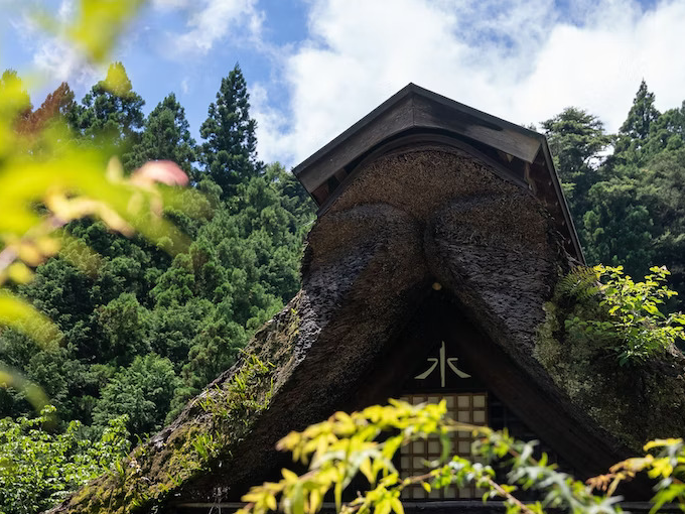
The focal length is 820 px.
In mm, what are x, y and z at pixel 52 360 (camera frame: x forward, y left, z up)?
(23455, 8494, -3027)

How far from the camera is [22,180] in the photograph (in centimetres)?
98

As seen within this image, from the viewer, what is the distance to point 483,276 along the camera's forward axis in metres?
6.34

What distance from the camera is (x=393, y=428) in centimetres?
683

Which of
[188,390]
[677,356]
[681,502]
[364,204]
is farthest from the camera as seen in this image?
[188,390]

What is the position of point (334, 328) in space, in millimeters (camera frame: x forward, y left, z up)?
(6333, 61, -551)

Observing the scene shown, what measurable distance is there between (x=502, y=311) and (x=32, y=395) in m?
5.22

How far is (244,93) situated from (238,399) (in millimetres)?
39458

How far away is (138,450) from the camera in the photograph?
21.5 feet

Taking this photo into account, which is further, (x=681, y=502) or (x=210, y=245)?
(x=210, y=245)

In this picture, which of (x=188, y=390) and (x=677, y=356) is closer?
(x=677, y=356)

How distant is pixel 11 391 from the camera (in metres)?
22.1

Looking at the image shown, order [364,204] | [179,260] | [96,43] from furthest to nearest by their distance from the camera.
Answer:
[179,260] → [364,204] → [96,43]

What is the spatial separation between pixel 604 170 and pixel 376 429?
37.7 metres

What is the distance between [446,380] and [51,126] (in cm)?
600

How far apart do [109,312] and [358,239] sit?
20.4m

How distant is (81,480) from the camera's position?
1461 cm

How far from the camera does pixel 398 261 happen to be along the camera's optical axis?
661 centimetres

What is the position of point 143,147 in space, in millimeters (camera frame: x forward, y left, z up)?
(34637, 8522, 4682)

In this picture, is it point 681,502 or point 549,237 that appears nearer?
point 681,502

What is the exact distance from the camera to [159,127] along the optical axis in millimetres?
37982

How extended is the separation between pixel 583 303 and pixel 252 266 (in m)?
23.1

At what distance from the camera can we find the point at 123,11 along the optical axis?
107 cm
